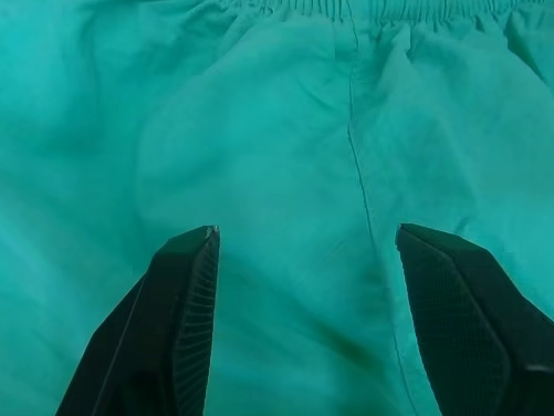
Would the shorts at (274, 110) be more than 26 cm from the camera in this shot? no
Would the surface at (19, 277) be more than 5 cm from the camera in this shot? yes
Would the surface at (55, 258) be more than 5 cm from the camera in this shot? yes
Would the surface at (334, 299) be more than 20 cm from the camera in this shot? no
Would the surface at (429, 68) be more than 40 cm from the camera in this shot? no
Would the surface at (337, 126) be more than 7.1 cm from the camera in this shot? yes
